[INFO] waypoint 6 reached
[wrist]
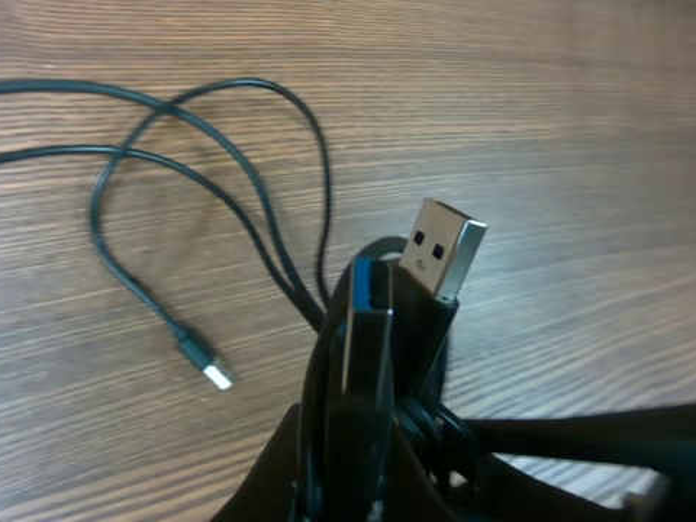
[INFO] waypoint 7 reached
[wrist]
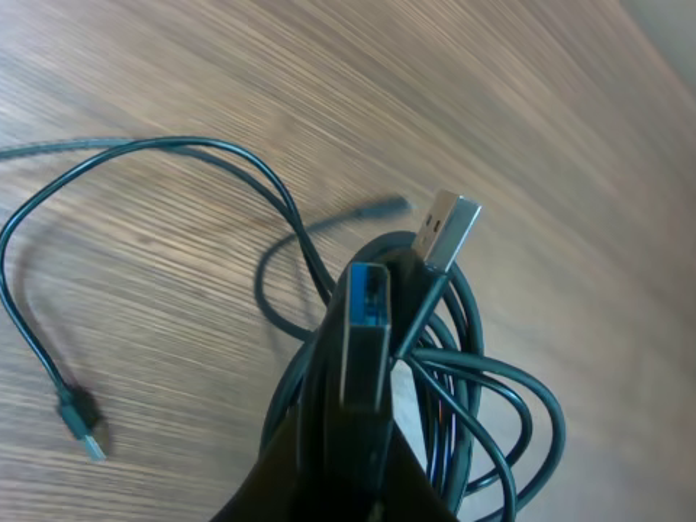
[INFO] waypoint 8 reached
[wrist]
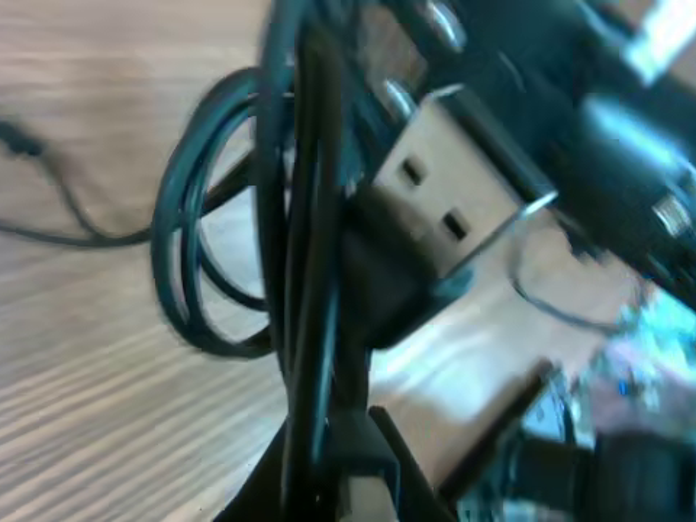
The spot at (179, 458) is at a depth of twenty-five centimetres.
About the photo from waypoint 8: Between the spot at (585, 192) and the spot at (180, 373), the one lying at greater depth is the spot at (180, 373).
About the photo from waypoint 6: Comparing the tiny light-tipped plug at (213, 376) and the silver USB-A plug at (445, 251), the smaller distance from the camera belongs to the silver USB-A plug.
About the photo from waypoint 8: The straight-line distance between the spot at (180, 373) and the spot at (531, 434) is thirty-three centimetres.
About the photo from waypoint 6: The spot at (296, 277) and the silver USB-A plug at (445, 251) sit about twelve centimetres from each other.
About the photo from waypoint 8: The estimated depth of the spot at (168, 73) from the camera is twenty-five centimetres.
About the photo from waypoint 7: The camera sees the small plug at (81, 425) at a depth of nineteen centimetres.
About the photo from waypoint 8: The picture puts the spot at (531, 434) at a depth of forty-three centimetres.
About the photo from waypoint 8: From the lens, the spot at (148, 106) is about twenty-five centimetres away.
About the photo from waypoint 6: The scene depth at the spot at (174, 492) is twenty centimetres.
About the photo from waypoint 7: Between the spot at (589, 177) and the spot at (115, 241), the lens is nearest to the spot at (115, 241).
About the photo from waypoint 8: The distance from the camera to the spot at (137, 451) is twenty-three centimetres.
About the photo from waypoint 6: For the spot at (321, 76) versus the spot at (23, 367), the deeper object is the spot at (321, 76).
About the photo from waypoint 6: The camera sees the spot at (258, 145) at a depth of twenty-three centimetres.
